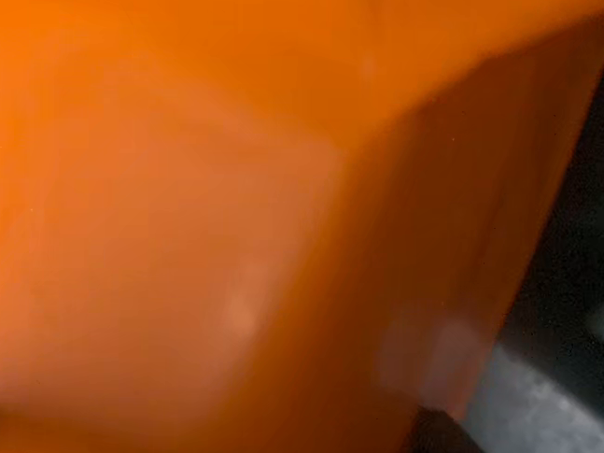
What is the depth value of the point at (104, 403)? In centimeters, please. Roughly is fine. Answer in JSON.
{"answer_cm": 8}
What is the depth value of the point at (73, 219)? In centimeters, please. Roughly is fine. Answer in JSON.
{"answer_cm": 7}
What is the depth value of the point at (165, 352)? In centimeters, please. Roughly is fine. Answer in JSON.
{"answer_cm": 7}
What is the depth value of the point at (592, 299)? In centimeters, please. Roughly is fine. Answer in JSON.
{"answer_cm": 12}
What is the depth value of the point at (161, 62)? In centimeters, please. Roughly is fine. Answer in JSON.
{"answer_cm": 6}
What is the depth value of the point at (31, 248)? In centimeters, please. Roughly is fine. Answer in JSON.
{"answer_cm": 7}
